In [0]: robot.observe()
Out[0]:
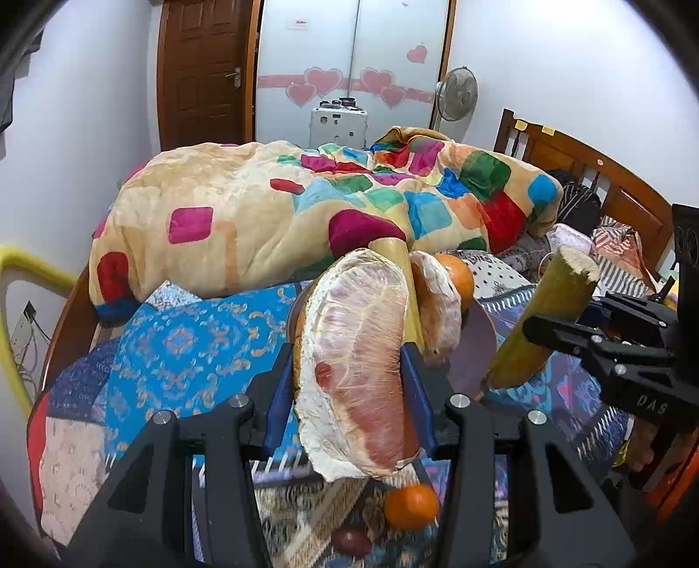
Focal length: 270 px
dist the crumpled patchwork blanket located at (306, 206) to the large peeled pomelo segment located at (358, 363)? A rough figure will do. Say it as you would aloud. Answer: Sixteen inches
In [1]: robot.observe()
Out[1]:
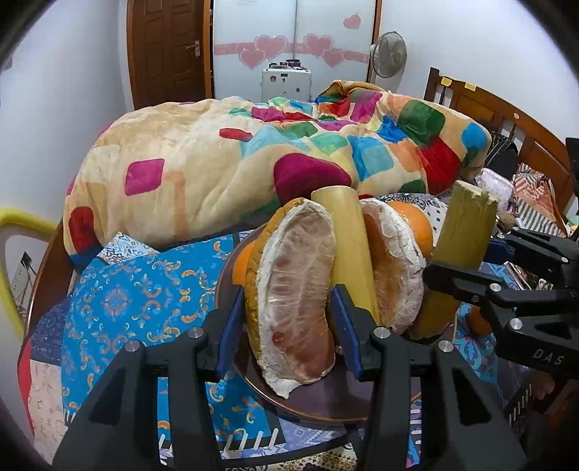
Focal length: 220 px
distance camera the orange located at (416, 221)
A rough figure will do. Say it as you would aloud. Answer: Six inches
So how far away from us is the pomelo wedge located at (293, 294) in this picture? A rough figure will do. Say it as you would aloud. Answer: Four inches
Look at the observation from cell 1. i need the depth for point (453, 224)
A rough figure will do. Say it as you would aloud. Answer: Four inches
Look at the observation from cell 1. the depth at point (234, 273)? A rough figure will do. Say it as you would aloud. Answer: Six inches
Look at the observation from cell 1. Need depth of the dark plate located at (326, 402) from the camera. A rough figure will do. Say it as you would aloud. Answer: Four inches
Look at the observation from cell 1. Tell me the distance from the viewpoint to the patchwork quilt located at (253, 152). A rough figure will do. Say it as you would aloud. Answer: Fifteen inches
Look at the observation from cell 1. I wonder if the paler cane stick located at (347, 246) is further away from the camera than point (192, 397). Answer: Yes
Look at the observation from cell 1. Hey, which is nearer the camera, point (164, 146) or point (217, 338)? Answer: Point (217, 338)
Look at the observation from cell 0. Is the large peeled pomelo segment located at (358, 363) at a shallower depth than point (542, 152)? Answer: Yes
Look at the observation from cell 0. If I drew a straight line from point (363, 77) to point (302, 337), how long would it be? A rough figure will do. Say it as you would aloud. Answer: Eighty-four inches
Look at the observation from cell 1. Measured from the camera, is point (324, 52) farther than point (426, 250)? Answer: Yes
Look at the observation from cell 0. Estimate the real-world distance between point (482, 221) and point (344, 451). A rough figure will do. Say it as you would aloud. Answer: Twenty-five inches
